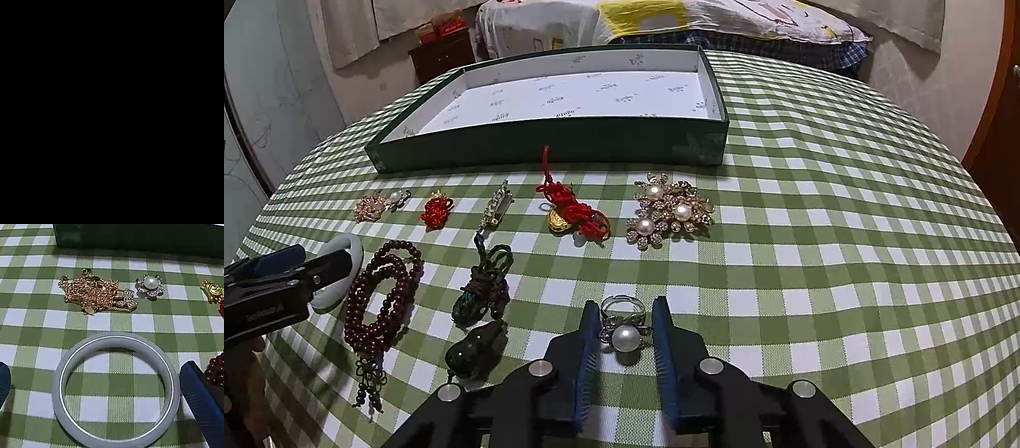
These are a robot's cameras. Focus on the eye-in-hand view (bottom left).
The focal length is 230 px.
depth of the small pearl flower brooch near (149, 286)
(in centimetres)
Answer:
Roughly 16.5 cm.
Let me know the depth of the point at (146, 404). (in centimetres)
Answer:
Approximately 12.6 cm.
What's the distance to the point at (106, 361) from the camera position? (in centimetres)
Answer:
Its depth is about 13.8 cm.
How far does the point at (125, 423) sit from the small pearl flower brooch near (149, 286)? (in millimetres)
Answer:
I'd say 97 mm.
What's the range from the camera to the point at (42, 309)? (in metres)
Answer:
It's about 0.154 m away.
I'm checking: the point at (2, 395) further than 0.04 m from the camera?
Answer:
Yes
